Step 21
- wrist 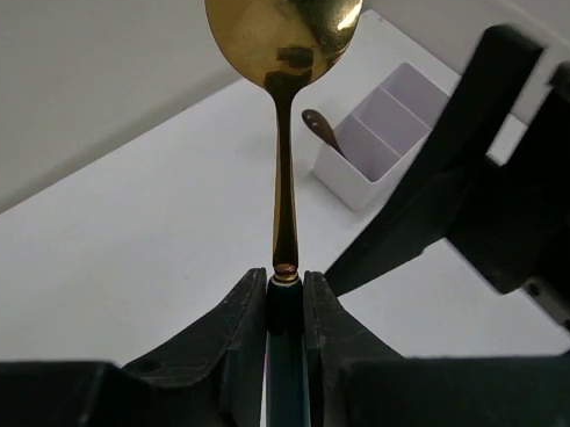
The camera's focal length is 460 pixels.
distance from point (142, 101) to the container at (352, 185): 29.6 cm
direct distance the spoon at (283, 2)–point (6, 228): 52.0 cm
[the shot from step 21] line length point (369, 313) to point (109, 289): 30.6 cm
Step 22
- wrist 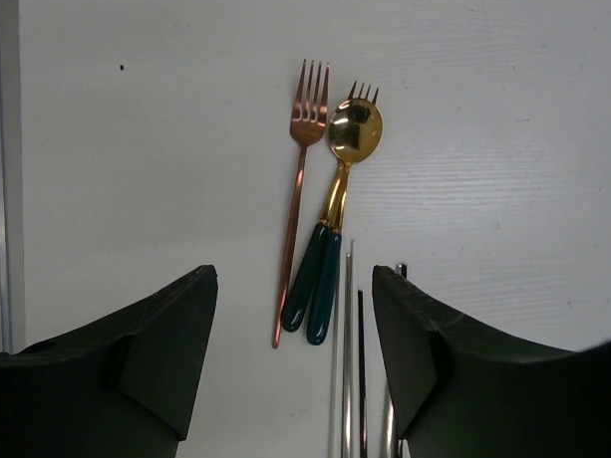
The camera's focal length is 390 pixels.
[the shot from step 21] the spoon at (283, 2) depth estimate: 12.0 cm
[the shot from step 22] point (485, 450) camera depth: 6.3 cm
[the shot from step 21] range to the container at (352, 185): 60.0 cm
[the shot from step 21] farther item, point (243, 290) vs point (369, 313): Point (369, 313)
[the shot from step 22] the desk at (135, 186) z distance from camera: 30.0 cm
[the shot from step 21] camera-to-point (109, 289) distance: 51.1 cm
